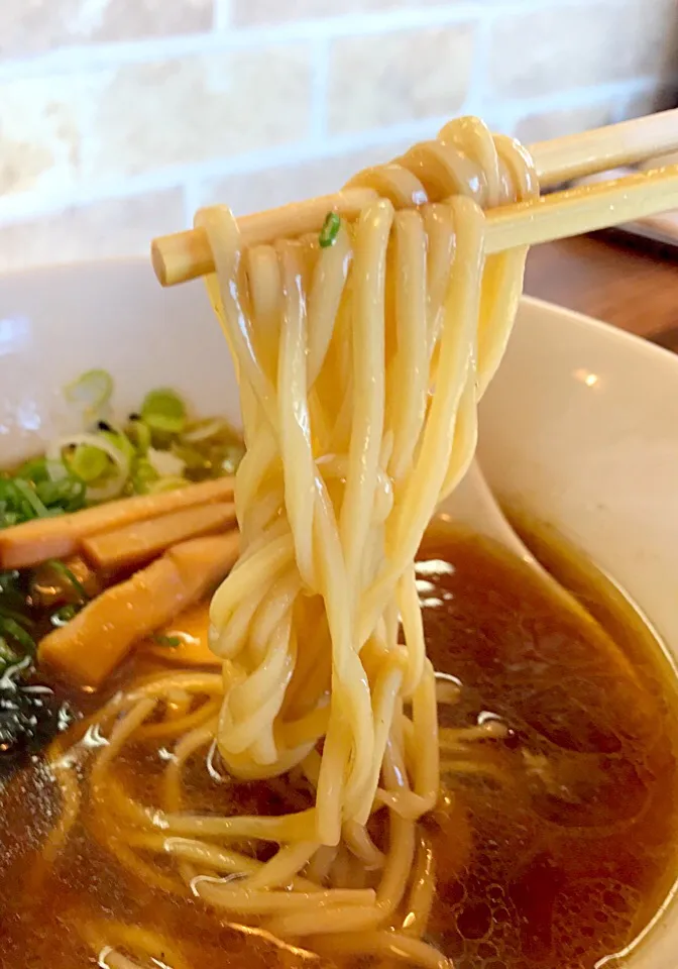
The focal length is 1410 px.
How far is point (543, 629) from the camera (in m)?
0.26
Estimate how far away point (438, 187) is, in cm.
18.8
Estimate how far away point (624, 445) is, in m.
0.26
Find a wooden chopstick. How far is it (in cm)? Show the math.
Location: (253, 231)
Edge pixels: (152, 263), (374, 193)
Apparent size = sqrt((374 - 152)^2 + (263 - 193)^2) = 233 px
Physical size: about 3.0 cm
Depth = focal length * physical size / apparent size = 1410 * 3.0 / 233 = 18.2 cm
